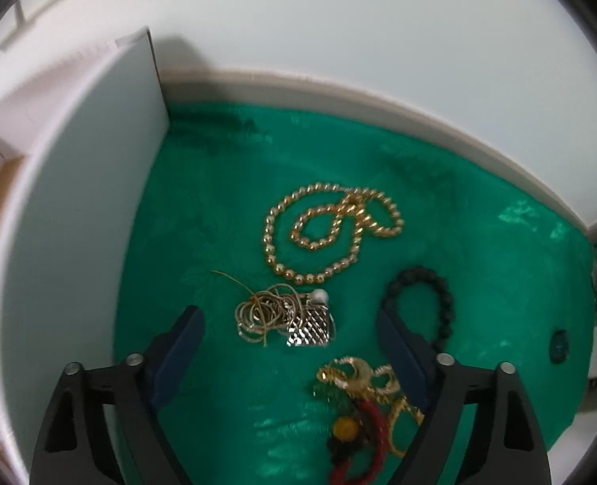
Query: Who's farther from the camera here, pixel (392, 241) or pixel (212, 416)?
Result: pixel (392, 241)
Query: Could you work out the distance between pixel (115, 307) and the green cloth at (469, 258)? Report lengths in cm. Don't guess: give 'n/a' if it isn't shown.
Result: 28.9 centimeters
